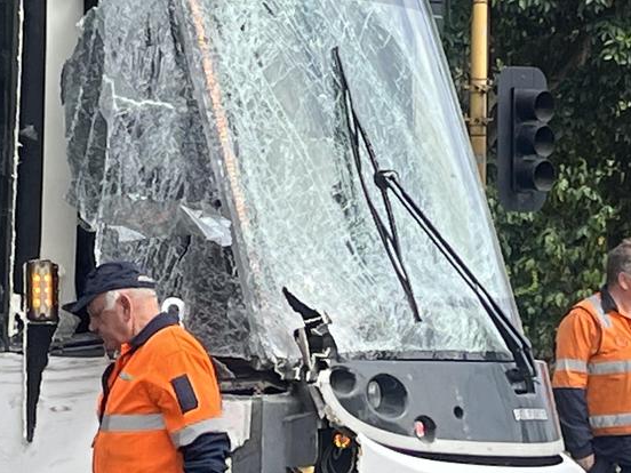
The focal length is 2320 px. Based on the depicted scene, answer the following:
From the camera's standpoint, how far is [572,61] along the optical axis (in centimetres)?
1682

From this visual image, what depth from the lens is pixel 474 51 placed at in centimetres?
1328

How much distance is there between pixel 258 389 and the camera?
7063 mm

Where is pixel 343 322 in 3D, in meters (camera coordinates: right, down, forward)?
(0.09, 0.27, 7.27)

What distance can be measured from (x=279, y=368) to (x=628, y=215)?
13.5m

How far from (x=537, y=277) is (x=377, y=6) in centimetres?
1296

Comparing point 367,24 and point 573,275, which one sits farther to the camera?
point 573,275

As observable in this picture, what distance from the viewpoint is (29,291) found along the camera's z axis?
712 cm

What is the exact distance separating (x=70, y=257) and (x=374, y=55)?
130cm

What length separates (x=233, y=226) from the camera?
7107 millimetres

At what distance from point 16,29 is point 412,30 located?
58.8 inches

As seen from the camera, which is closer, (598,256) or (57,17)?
(57,17)

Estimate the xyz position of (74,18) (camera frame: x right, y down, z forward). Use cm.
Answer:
(-76, -69, 725)

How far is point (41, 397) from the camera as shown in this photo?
23.3 feet

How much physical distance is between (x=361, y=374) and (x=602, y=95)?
969cm

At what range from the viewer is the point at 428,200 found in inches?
305

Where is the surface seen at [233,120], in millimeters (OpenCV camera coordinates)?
(-255, -362, 7221)

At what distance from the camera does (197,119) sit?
7194mm

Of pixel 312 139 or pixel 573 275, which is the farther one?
pixel 573 275

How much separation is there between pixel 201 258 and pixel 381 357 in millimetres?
661

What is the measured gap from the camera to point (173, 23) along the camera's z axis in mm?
7272
